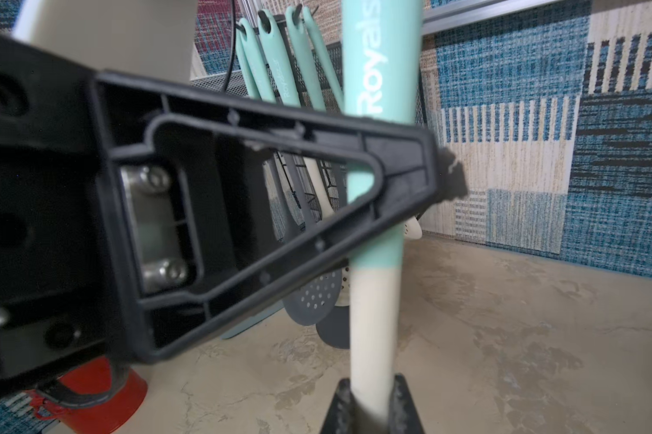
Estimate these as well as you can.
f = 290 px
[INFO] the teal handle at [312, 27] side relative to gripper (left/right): Left.
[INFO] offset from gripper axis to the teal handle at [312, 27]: Left 2.5 in, then up 5.3 in.
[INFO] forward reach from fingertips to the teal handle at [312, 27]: 12.0 in.
